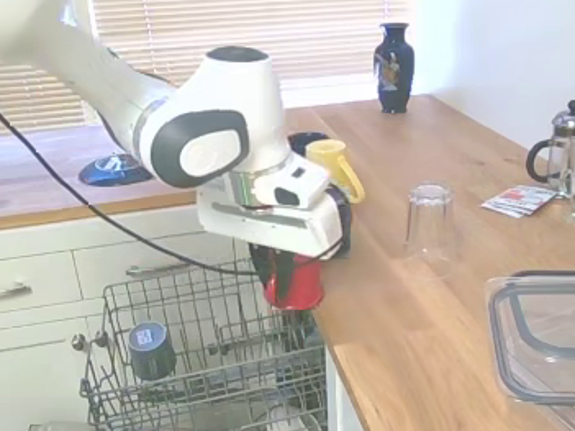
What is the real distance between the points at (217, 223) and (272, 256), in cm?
8.6
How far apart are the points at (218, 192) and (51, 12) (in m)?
0.329
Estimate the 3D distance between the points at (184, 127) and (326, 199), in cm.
20.4
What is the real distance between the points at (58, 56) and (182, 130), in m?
0.149
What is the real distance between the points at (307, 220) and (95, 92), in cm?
27.9
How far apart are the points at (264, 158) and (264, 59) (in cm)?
11.1
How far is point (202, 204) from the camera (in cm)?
83.8
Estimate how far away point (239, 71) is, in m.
0.678
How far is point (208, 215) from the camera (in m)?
0.844
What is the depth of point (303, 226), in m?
0.774
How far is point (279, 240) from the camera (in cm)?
80.3
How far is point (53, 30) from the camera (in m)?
0.555
